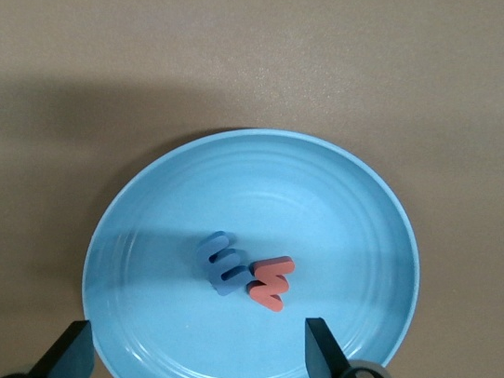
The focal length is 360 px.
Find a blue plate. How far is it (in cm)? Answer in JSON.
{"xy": [156, 340], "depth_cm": 23.0}
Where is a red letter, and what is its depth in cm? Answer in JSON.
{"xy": [271, 281], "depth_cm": 22.1}
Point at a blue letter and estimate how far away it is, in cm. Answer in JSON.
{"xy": [224, 263], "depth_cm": 21.7}
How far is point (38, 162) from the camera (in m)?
0.206
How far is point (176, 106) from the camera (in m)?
0.203
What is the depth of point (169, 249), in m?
0.219
